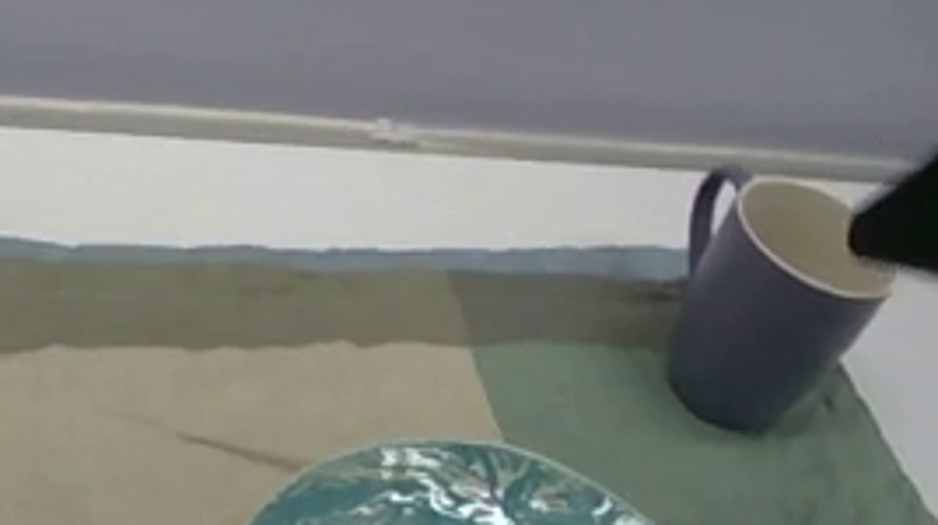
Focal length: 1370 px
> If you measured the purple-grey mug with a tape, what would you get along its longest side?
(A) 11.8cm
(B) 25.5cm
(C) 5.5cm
A
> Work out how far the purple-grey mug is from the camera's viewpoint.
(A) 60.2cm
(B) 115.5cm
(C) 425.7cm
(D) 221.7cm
A
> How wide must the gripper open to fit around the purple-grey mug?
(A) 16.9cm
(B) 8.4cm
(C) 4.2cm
B
